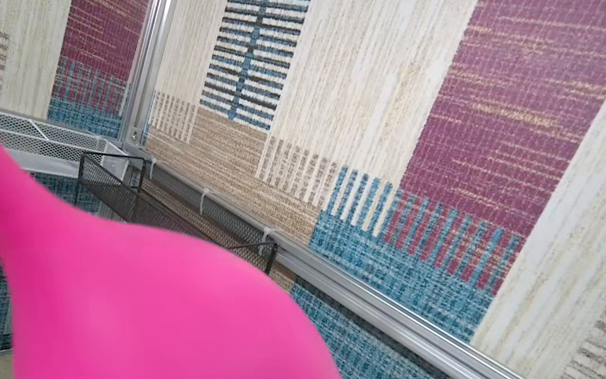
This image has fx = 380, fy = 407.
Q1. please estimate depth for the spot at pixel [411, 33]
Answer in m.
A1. Estimated at 0.488 m.

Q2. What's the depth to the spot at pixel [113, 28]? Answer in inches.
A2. That's 25.9 in.

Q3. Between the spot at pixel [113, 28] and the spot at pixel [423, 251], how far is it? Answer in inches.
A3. Just about 23.7 in.

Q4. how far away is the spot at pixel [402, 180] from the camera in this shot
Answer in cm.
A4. Maybe 48.3 cm.

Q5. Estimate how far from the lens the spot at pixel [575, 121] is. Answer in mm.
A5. Its depth is about 412 mm.

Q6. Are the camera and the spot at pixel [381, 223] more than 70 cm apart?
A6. no

